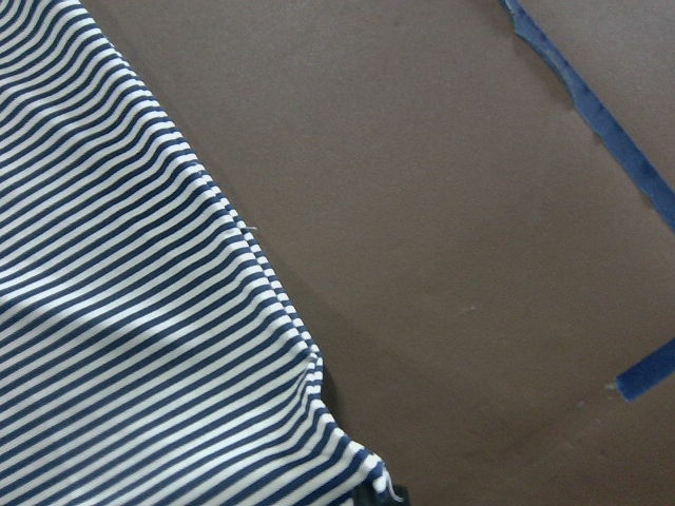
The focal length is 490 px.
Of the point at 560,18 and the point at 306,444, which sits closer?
the point at 306,444

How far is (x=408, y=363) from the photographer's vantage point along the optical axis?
0.640ft

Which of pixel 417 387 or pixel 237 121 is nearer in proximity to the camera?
pixel 417 387

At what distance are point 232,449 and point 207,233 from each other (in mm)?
88

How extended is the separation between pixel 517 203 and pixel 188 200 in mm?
138

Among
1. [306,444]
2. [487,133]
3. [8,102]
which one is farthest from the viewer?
[8,102]

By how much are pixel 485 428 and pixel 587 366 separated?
0.046 meters

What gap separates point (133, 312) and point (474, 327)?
14.2 centimetres

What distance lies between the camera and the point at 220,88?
0.221 meters

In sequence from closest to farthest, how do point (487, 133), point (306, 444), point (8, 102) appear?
point (306, 444) < point (487, 133) < point (8, 102)

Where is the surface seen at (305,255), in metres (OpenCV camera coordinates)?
(-0.014, 0.002, 0.206)

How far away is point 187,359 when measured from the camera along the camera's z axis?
0.202 metres

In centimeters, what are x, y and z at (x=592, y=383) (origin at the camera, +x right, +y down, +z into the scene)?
(9.7, 5.1, 18.7)

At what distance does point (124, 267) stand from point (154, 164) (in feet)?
0.153

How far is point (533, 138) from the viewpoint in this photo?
20.3 centimetres

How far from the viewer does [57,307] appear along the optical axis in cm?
20.9

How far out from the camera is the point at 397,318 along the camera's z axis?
198 mm

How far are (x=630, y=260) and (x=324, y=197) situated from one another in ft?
0.410

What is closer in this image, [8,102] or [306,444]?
[306,444]

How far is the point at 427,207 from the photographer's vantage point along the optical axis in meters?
0.203

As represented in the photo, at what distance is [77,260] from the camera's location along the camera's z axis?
8.43 inches

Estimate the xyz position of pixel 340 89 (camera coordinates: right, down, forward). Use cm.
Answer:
(0.1, -7.2, 21.5)

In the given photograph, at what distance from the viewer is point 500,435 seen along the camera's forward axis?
18.8 centimetres
